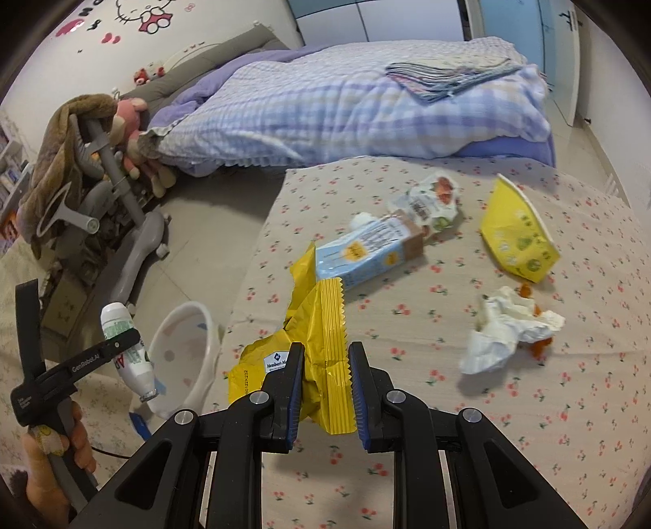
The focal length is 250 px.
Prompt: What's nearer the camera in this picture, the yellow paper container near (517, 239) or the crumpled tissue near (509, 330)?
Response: the crumpled tissue

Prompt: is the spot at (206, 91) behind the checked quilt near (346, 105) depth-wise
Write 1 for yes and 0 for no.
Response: 1

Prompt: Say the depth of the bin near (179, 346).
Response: 0.390 m

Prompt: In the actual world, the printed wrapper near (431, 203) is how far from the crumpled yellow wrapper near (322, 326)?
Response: 0.233 m

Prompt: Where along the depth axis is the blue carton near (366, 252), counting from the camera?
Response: 0.249 m

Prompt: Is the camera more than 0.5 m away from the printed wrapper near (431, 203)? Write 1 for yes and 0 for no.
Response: 0

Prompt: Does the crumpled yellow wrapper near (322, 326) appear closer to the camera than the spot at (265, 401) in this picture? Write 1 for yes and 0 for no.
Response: 0

